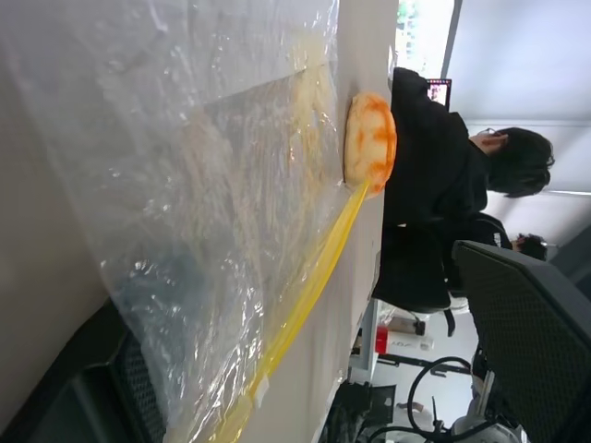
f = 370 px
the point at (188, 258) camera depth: 0.084 meters
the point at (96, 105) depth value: 0.070 meters
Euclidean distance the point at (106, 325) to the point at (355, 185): 0.264 meters
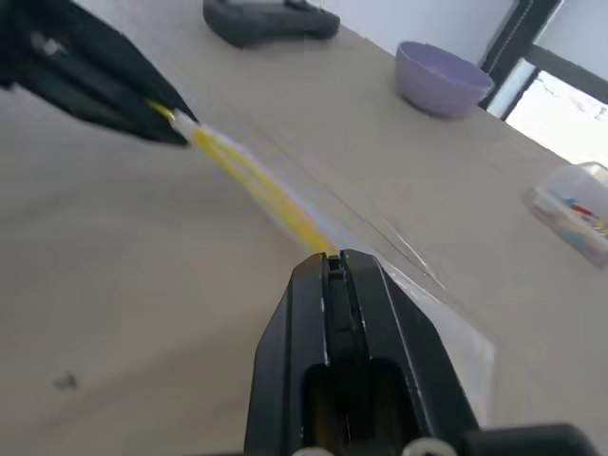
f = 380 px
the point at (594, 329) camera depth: 0.292 meters
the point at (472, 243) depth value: 0.315 meters
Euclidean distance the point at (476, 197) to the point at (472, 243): 0.081 meters
